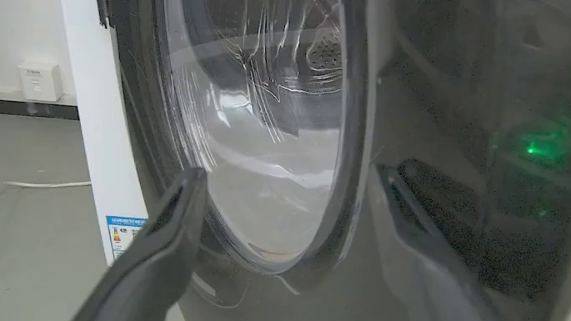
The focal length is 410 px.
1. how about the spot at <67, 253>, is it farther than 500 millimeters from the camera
yes
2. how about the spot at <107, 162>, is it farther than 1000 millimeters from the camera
no
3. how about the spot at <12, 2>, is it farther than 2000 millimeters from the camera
no
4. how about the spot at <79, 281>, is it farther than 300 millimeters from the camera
yes
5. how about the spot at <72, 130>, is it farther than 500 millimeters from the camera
yes
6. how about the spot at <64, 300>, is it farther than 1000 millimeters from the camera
no
